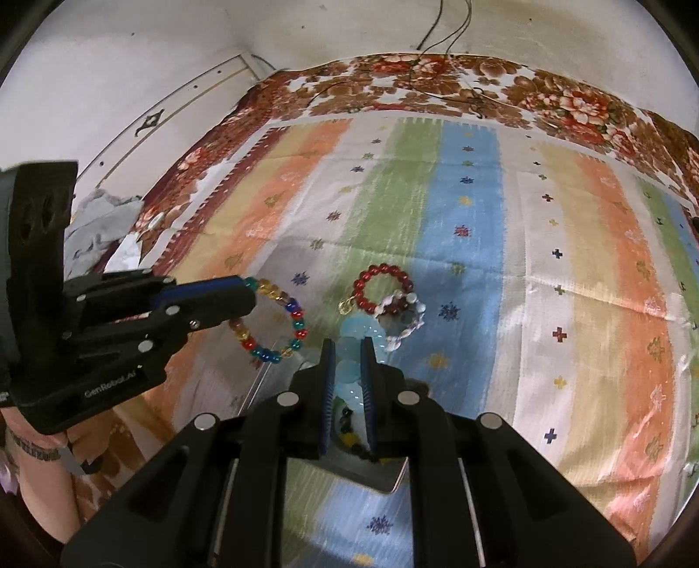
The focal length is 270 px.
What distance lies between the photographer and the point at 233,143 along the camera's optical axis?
0.676m

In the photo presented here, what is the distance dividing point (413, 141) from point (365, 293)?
1.165 feet

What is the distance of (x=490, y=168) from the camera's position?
0.395 meters

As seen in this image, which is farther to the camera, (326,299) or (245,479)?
(326,299)

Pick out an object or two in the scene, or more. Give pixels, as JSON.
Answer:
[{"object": "pale blue bead bracelet", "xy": [349, 371]}, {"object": "shiny tray", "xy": [379, 476]}, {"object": "white bead bracelet", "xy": [402, 316]}]

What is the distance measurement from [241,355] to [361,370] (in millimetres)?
245

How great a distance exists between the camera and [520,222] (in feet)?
1.051

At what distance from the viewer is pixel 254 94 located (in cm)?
85.9

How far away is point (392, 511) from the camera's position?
0.178 m

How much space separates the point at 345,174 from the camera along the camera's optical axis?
0.453 metres

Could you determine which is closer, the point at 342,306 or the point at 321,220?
the point at 342,306

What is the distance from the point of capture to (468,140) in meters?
0.457

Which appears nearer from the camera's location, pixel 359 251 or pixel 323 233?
pixel 359 251

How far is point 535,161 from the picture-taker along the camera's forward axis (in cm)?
38.9

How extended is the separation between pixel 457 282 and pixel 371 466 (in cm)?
22.1

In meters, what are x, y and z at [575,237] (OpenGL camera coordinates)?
(0.330, 0.068, -0.286)

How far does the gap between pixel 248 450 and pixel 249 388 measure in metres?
0.249

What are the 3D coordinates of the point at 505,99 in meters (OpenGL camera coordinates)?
(0.448, 0.529, -0.539)
